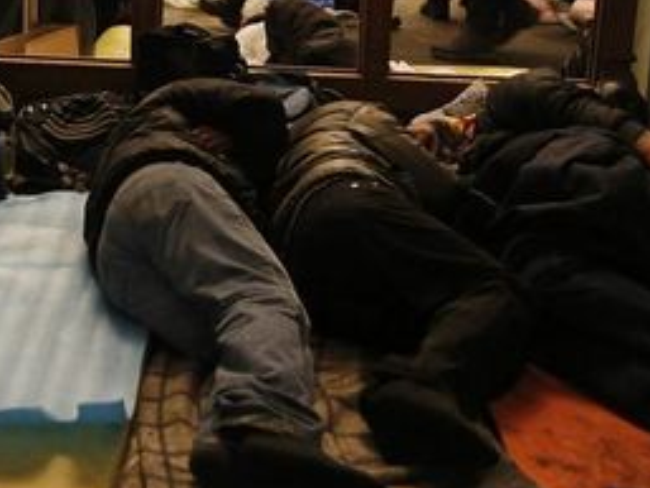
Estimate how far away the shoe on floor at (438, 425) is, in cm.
232.0
